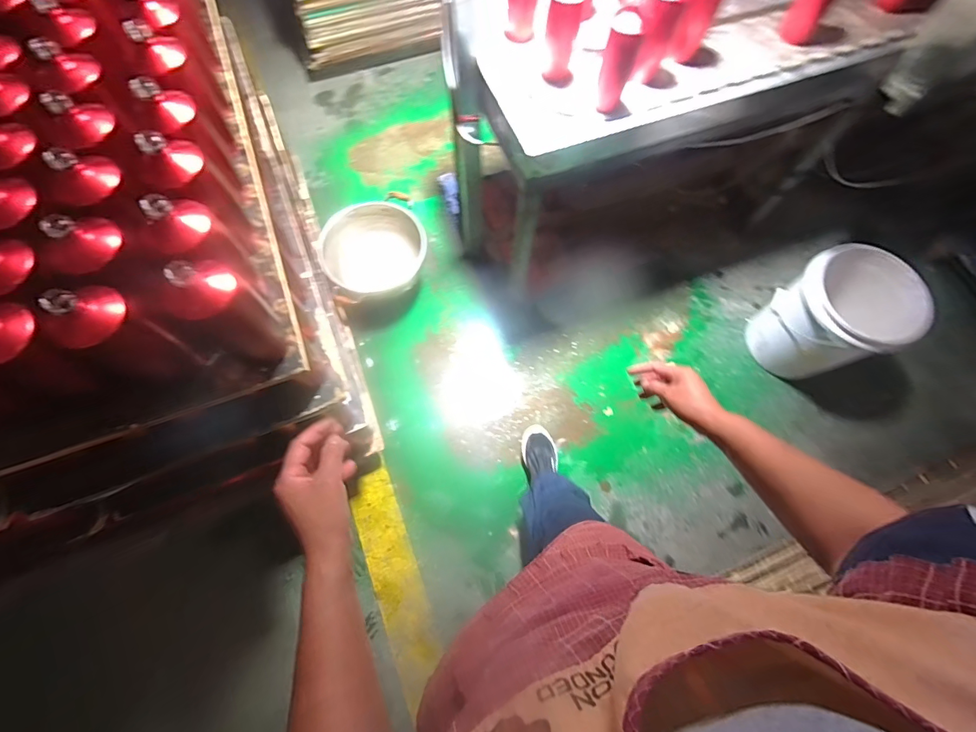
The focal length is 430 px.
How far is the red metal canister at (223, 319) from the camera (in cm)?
56.6
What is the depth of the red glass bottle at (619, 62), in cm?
86.8
